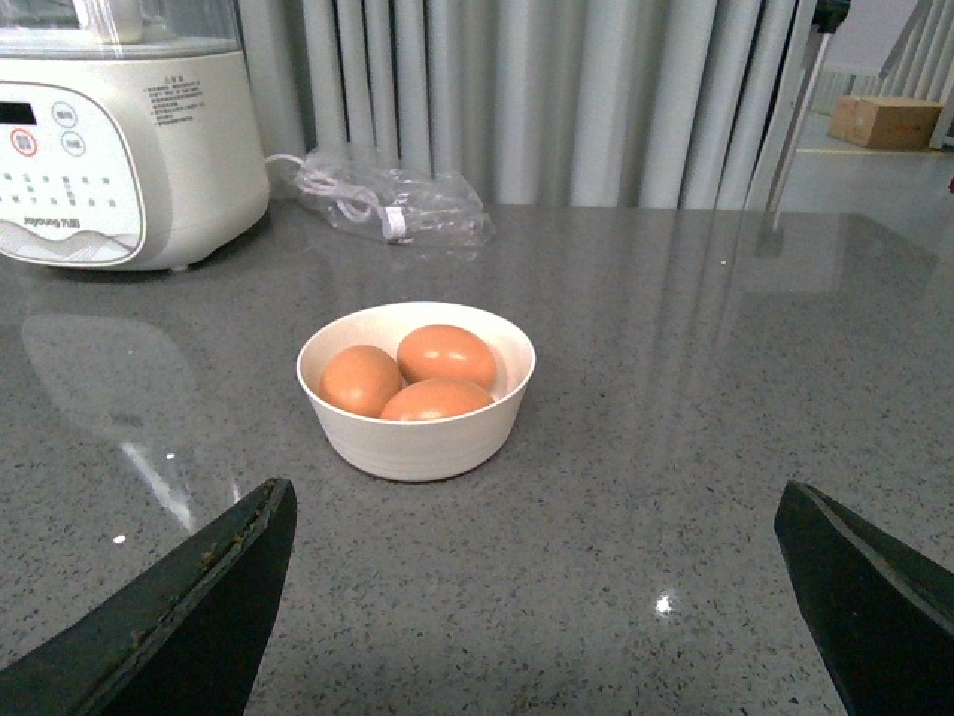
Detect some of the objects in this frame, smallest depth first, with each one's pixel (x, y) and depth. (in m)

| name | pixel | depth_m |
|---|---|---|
| white bowl | [441, 449] | 0.262 |
| brown egg | [440, 397] | 0.268 |
| brown egg | [359, 379] | 0.286 |
| brown egg | [438, 349] | 0.316 |
| clear plastic bag | [351, 187] | 0.616 |

